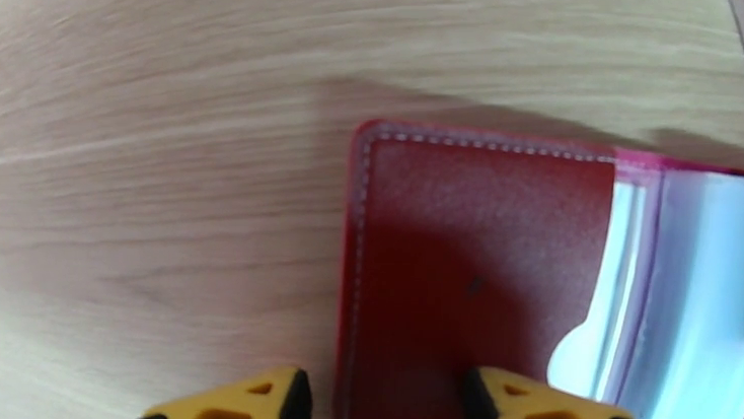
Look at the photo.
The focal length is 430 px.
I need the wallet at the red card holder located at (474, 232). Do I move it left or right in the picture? left
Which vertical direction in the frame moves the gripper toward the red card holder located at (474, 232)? up
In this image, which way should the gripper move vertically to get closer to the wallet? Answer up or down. up
